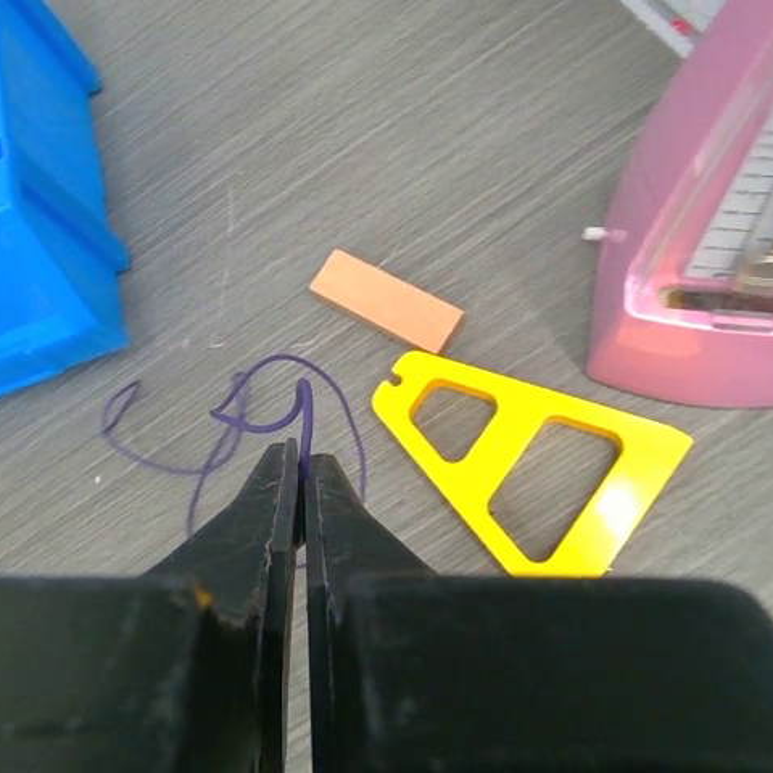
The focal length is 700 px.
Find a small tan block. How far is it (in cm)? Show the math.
Location: (351, 285)
Opposite edges: (321, 270), (449, 334)
Size in pixels = sqrt((449 - 321)^2 + (334 - 270)^2) = 143 px
Actual size ≈ 7.4 cm
Distance from the camera = focal length * actual size / size in pixels = 700 * 7.4 / 143 = 36.2 cm
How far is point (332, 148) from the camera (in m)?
0.39
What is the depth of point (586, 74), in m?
0.36
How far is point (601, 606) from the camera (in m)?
0.03
